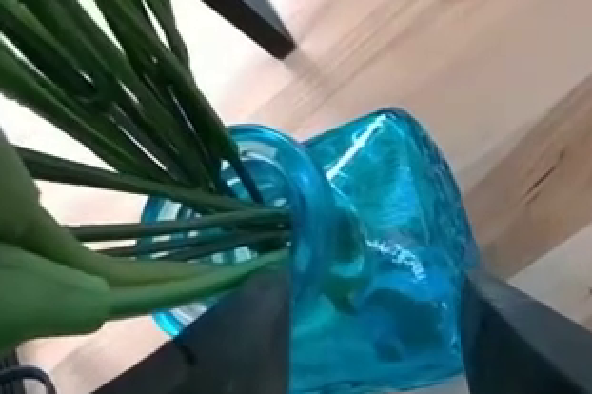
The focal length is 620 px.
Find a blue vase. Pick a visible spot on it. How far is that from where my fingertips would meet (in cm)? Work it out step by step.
Where the fingertips would meet: pixel (385, 299), depth ≈ 11.0 cm
Blue vase: pixel (385, 254), depth ≈ 14.6 cm
Forward = object depth − fingertip depth = 14.6 − 11.0 = 3.6 cm
Right of the fingertips ≈ 0.3 cm
Down from the fingertips ≈ -0.4 cm
Total distance = √(forward² + right² + down²) = √(3.6² + 0.3² + (-0.4)²) = 3.6 cm
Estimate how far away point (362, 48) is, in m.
0.267
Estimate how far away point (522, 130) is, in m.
0.224
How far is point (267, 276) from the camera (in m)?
0.099
